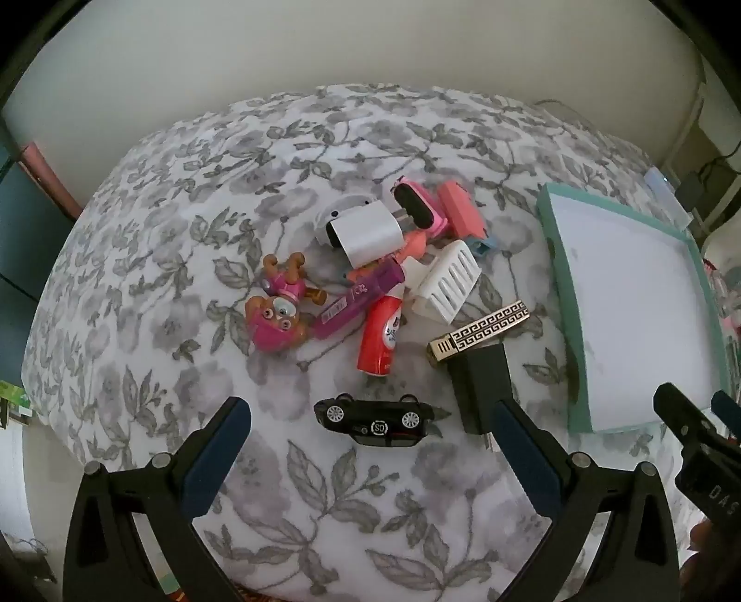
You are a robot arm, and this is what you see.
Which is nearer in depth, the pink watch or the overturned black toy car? the overturned black toy car
